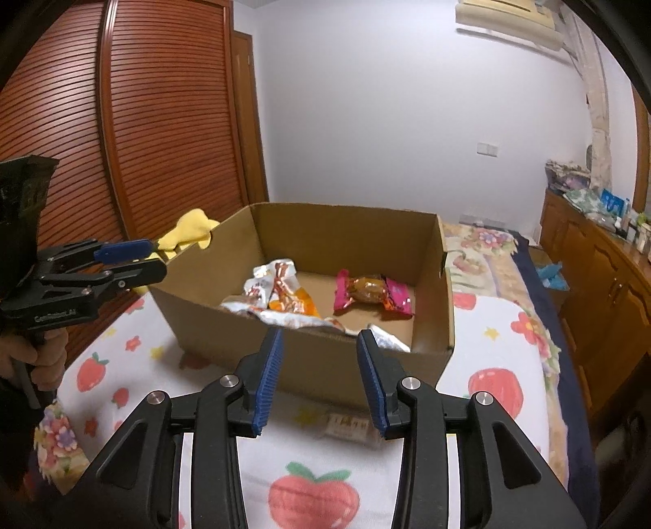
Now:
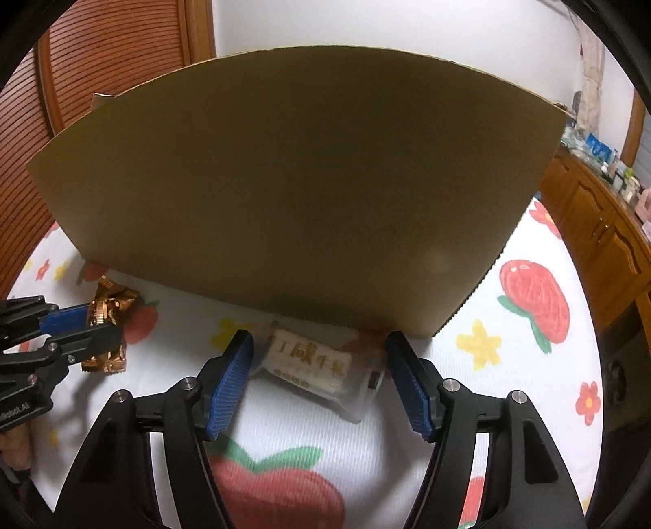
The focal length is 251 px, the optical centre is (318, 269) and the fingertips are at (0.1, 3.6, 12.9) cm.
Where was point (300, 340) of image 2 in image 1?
[344, 416]
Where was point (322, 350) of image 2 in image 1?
[355, 419]
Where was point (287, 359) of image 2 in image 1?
[339, 426]
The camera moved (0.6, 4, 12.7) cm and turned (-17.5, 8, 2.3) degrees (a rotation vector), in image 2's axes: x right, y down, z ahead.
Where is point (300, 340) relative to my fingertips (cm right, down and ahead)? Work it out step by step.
Match in image 1: (344, 416)
Lens distortion: too large to triangulate
Depth ≈ 11.4 cm
Right of the camera = (x - centre x) * depth / focal length = (300 - 318) * 11.4 / 251 = -0.8 cm
Down from the camera = (y - centre y) * depth / focal length = (340 - 269) * 11.4 / 251 = 3.2 cm
From the fingertips = (right, down, depth) - fingertips = (-0.8, 3.2, 11.4) - (0.1, 3.6, 12.9) = (-0.9, -0.4, -1.5) cm
Between the fingers? yes
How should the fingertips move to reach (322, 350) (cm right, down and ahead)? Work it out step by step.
Match in image 1: (355, 419)
Lens distortion: too large to triangulate
Depth ≈ 11.0 cm
Right of the camera ≈ 0.2 cm
Down from the camera ≈ 3.7 cm
From the fingertips = (right, down, depth) - fingertips = (0.2, 3.7, 11.0) - (0.1, 3.6, 12.9) = (0.1, 0.1, -1.9) cm
Between the fingers? yes
